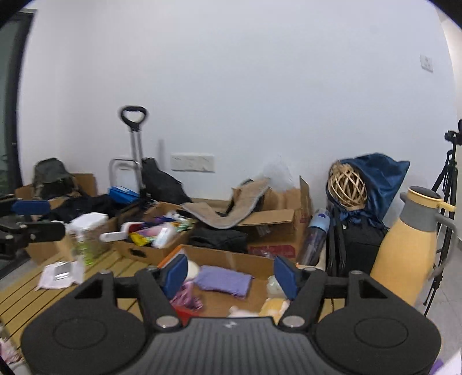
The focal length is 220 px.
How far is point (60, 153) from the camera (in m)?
1.396
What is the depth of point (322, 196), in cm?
98.4
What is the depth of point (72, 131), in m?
1.288
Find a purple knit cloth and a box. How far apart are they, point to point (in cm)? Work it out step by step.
Purple knit cloth: pixel (212, 277), depth ≈ 51.2 cm
Box: pixel (146, 254), depth ≈ 60.1 cm
Offset in the image plane ≈ 21.1 cm
Depth offset = 60.1 - 51.2 = 8.9 cm
Total distance = √(offset in the image plane² + depth offset²) = √(21.1² + 8.9²) = 22.9 cm
